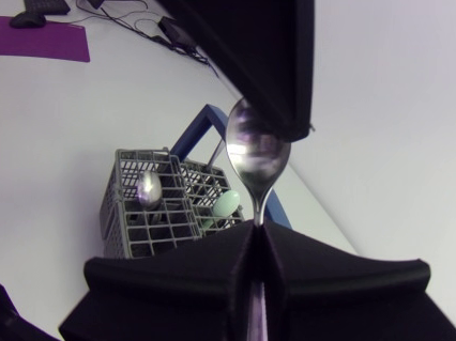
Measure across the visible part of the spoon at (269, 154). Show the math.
Real size ≈ 2.7 cm
Endpoints: (234, 168), (290, 147)
Size in the image = √((290 - 234)² + (168 - 147)²) = 60 px
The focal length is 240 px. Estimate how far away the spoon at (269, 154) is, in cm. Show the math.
Depth = focal length · real size / size in the image = 240 · 2.7 / 60 = 10.8 cm
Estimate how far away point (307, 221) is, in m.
0.629
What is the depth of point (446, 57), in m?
0.511
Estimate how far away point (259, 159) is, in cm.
10.8
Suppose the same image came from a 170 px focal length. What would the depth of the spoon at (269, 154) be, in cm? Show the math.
Depth = focal length · real size / size in the image = 170 · 2.7 / 60 = 7.7 cm
